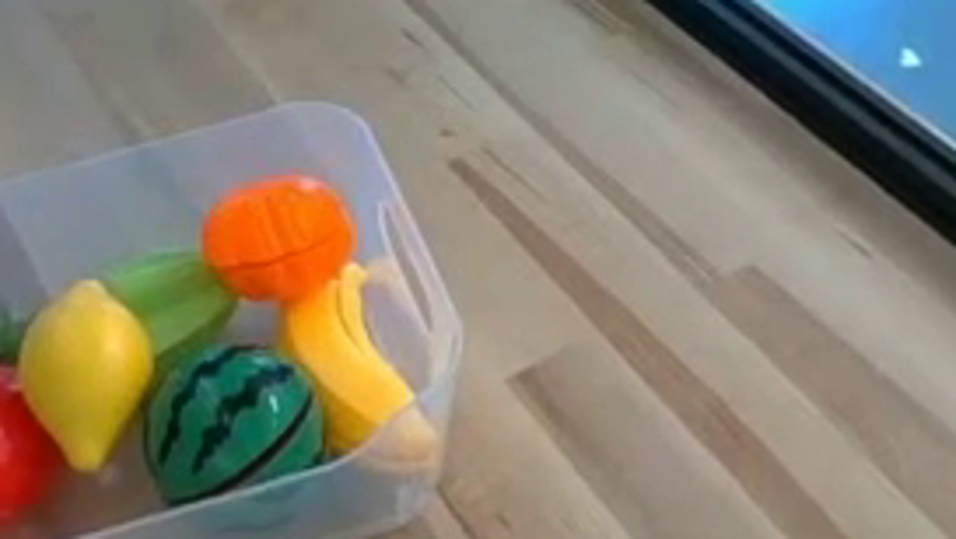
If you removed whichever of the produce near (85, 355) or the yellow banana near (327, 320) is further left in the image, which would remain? the yellow banana
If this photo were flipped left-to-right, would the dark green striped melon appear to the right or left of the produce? left
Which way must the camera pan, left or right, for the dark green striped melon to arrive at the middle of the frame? left
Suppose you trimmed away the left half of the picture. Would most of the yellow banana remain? no
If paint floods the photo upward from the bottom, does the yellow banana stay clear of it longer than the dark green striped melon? yes
